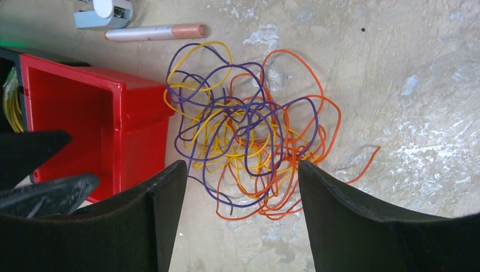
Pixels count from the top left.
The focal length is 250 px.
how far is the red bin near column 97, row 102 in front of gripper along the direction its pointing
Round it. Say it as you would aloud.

fourteen centimetres

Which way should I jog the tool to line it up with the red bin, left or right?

left

